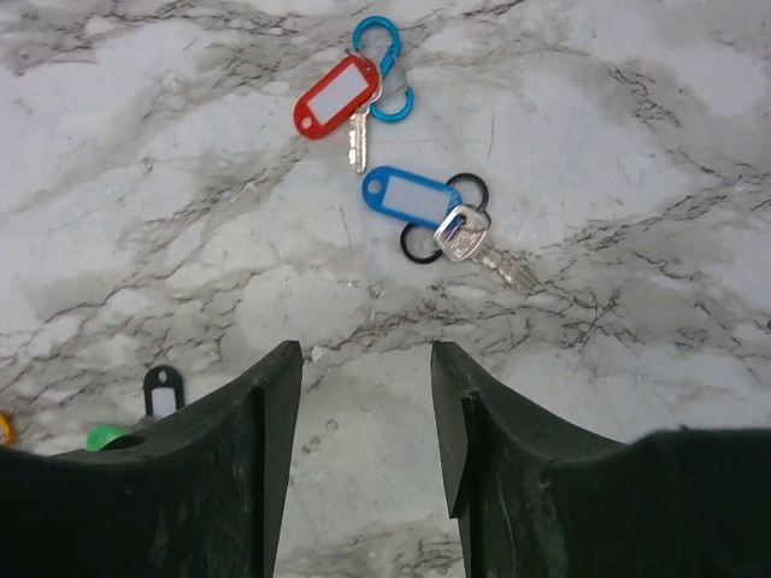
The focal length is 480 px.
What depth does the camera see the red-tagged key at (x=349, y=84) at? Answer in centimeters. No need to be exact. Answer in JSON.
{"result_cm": 23}

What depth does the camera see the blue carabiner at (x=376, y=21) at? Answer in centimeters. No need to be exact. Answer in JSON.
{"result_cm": 23}

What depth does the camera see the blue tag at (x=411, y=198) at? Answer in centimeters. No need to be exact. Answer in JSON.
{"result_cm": 22}

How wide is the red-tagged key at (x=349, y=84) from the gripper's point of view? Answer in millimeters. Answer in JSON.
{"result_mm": 23}

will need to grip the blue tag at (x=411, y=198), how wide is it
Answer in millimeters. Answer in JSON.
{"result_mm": 20}

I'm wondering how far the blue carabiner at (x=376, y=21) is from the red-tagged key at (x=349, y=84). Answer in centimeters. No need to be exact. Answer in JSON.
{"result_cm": 3}

